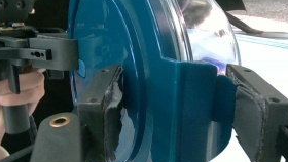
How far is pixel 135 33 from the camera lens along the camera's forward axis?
0.089 meters

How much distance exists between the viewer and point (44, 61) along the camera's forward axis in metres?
0.169

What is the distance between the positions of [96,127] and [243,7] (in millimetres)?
1378

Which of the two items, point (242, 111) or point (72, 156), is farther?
point (242, 111)

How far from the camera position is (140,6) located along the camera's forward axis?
84 millimetres

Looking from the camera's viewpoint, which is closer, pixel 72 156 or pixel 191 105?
pixel 72 156

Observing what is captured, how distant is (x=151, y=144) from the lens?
87 millimetres

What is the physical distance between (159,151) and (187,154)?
0.010m

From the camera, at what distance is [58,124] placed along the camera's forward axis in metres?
0.067

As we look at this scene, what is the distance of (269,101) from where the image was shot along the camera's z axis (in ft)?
0.218

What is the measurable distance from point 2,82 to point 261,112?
0.722ft

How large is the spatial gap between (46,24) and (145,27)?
1.192 m

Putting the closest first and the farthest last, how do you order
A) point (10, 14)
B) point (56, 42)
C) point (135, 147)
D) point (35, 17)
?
point (135, 147) → point (56, 42) → point (10, 14) → point (35, 17)

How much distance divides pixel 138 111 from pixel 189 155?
26 mm

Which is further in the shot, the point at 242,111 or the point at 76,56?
the point at 76,56

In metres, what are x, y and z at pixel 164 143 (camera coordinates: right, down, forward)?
(0.007, 0.022, 0.080)

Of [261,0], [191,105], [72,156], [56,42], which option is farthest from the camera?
[261,0]

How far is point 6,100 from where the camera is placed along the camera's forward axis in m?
0.217

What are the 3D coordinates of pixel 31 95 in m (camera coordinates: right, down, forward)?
(-0.112, 0.014, 0.229)

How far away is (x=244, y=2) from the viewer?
1651 mm

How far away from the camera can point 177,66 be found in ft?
0.229

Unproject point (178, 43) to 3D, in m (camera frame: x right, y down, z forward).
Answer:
(0.013, -0.014, 0.080)

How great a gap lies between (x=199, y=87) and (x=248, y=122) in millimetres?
22
